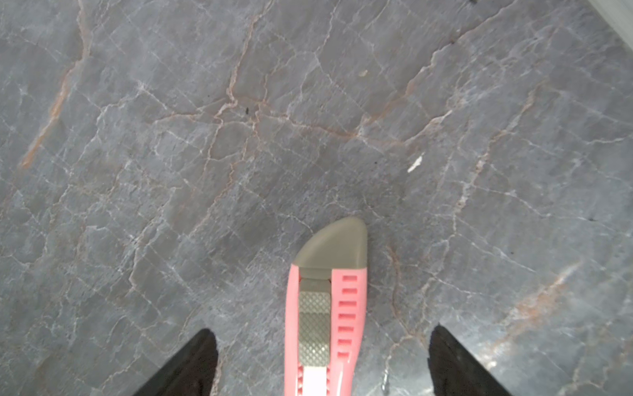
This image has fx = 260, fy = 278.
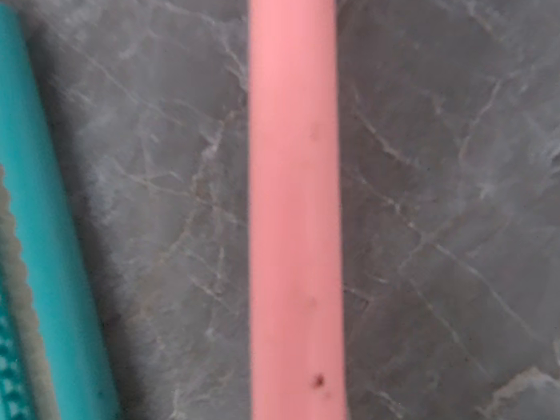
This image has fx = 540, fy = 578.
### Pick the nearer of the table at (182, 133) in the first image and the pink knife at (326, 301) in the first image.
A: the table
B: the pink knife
B

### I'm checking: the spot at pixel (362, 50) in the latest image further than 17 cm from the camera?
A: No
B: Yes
A

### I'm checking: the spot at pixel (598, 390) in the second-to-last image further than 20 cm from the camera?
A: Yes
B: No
B

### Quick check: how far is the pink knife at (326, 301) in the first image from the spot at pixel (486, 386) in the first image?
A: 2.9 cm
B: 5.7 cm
B

